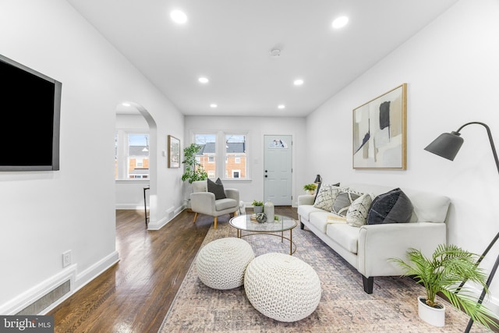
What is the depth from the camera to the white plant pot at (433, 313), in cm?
145.1
